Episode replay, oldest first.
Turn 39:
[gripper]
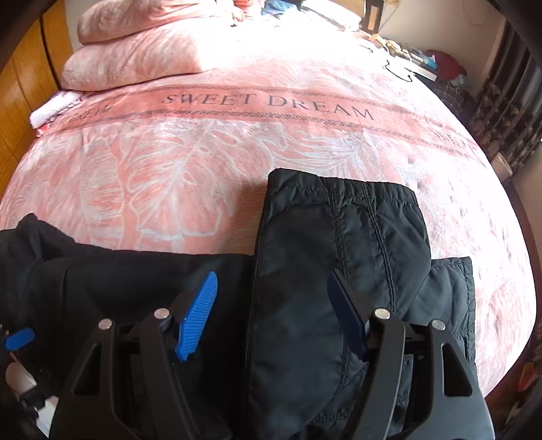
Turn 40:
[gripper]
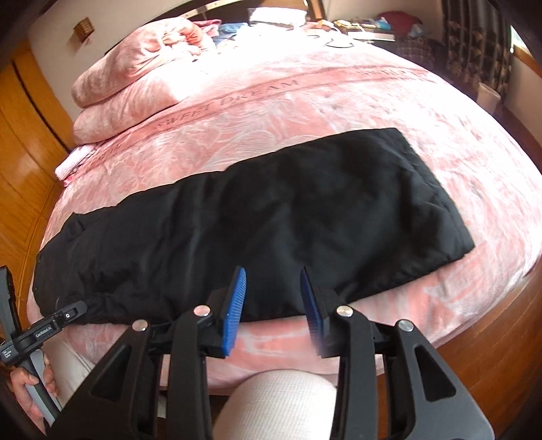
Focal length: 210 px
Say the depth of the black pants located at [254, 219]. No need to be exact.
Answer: 21 cm
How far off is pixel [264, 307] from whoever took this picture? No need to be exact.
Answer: 16 cm
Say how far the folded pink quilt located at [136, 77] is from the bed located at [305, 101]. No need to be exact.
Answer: 62 cm
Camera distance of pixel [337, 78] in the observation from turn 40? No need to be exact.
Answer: 41 cm
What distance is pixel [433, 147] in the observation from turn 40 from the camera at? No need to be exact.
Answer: 24 cm
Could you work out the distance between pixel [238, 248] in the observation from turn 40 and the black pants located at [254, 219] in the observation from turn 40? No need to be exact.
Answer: 3 cm
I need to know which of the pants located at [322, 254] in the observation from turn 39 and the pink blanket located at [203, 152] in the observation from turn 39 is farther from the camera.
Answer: the pink blanket
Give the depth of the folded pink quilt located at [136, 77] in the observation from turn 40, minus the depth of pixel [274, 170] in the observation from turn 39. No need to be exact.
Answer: 25 cm
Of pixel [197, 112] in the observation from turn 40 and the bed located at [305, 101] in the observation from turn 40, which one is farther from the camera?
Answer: pixel [197, 112] in the observation from turn 40
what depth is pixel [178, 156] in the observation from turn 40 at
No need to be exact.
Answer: 37 cm
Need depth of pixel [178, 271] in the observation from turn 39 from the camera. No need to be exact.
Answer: 16 cm
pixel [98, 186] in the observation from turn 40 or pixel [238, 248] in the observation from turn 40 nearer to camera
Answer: pixel [238, 248] in the observation from turn 40
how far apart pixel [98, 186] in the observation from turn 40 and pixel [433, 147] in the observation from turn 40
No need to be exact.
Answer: 78 cm
